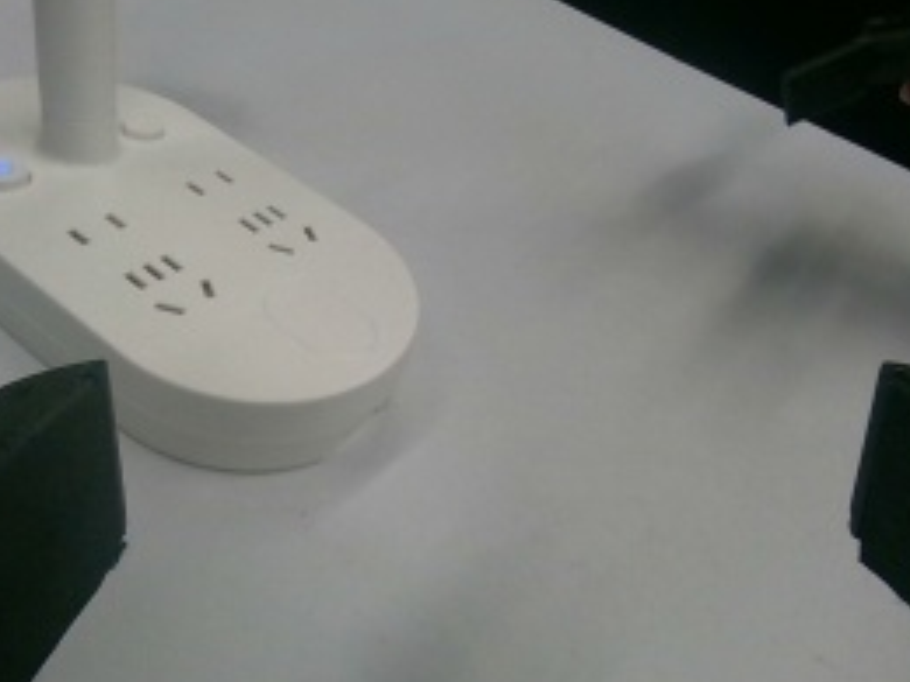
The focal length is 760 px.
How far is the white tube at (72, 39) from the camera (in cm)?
20.7
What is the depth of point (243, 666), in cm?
17.1
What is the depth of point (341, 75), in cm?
40.7
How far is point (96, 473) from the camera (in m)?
0.080
